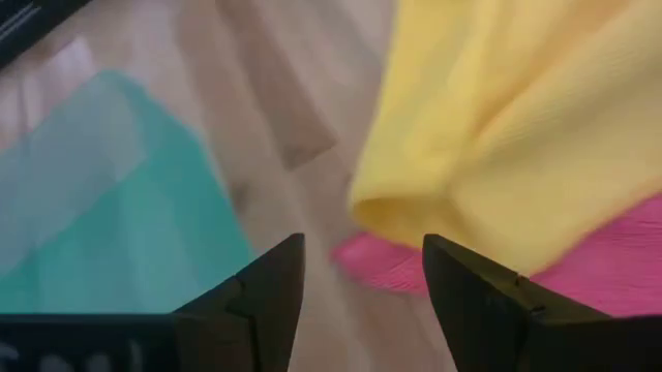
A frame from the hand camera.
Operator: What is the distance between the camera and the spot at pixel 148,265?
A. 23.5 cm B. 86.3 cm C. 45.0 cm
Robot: A
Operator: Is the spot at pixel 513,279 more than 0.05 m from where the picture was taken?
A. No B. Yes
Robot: B
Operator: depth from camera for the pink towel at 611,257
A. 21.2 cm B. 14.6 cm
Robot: B
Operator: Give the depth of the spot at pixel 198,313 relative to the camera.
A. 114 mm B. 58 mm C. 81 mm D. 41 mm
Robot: B
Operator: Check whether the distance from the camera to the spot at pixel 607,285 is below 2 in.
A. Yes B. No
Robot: B
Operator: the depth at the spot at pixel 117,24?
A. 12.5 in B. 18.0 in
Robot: A
